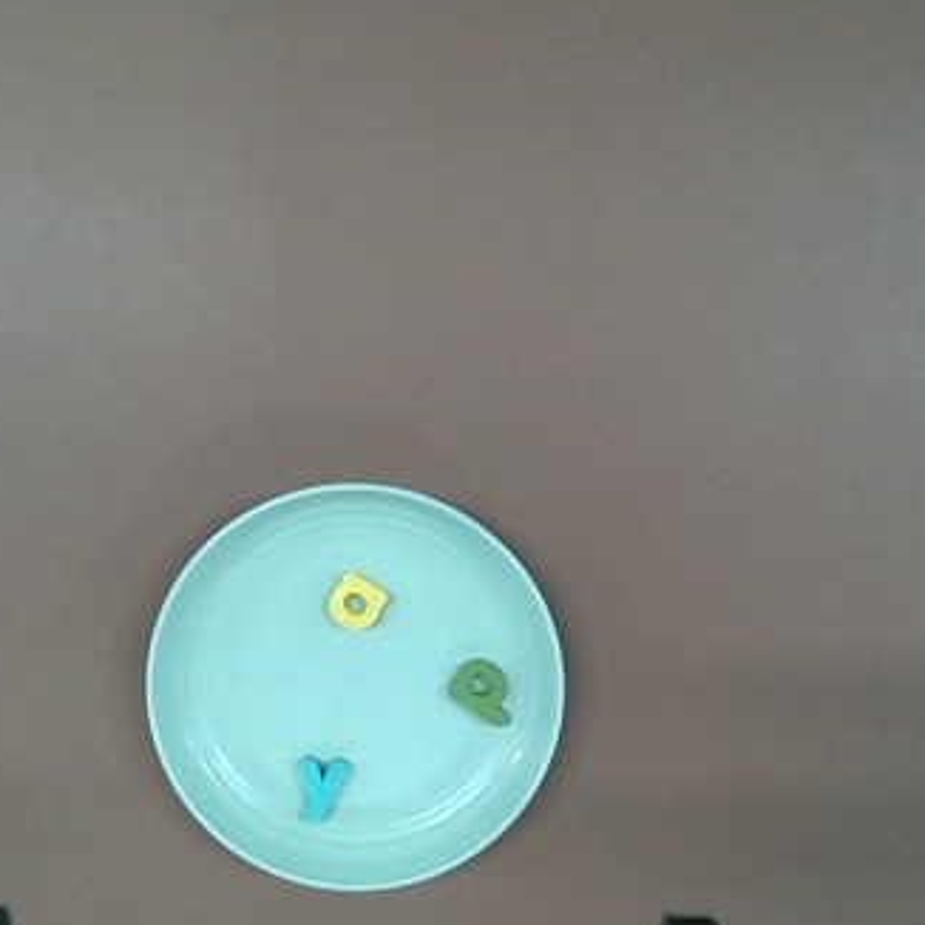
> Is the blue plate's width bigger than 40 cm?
no
